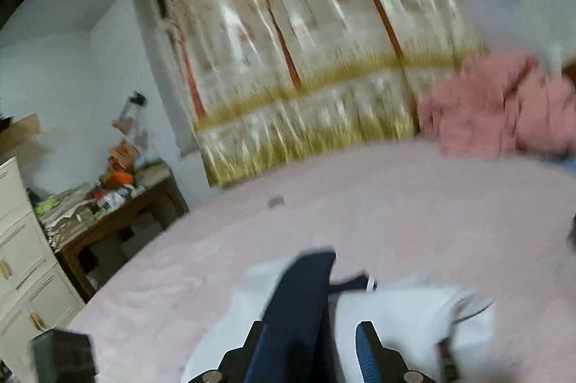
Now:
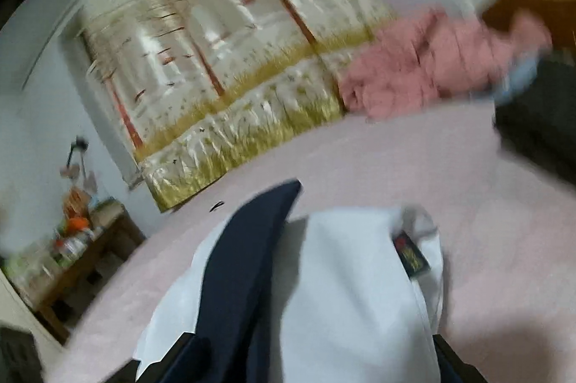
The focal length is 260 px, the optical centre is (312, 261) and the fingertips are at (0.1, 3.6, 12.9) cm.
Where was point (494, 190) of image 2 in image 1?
[554, 282]
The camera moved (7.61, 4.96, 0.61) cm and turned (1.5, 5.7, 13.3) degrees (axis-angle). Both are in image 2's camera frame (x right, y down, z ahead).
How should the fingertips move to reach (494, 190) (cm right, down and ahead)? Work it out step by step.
In image 1: (554, 282)
Lens distortion: too large to triangulate
Depth by eye ≈ 22.3 cm
Right of the camera ≈ 19.6 cm
Down from the camera ≈ -7.6 cm
From the fingertips = (right, down, depth) - fingertips = (19.6, -7.6, 22.3) - (0.1, 3.6, 12.9) = (19.5, -11.2, 9.4) cm
Would the fingertips close on that exact spot? no
